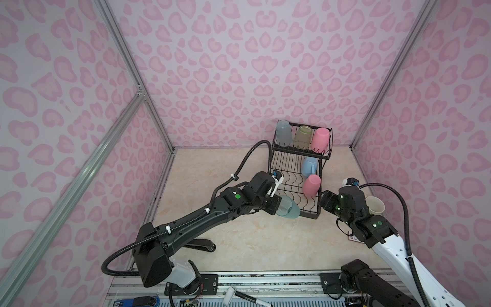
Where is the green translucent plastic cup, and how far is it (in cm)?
(301, 142), 93.8 cm
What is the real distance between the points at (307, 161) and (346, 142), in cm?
43.8
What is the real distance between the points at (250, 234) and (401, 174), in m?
0.757
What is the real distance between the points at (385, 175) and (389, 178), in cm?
2.8
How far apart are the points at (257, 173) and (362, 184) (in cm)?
37.2
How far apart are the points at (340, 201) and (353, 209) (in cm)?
4.5
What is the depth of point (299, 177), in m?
1.066
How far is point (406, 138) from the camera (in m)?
0.855
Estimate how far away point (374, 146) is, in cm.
108.6
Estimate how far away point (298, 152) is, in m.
0.866
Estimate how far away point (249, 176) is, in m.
1.089
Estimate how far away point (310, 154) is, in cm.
86.1
